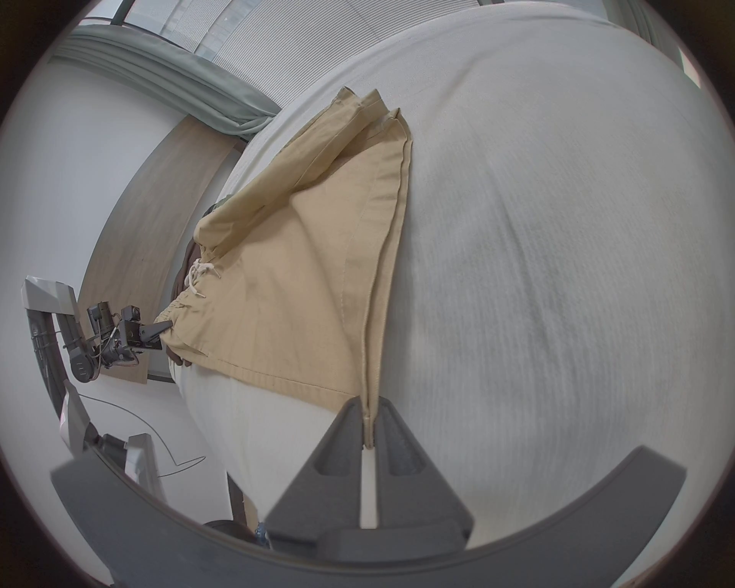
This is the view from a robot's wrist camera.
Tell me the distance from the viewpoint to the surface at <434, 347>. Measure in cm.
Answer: 8.7 cm
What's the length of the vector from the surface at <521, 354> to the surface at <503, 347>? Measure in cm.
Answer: 0.8 cm
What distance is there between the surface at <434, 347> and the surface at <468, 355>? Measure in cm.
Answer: 1.6 cm
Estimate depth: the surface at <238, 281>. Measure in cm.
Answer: 22.4 cm
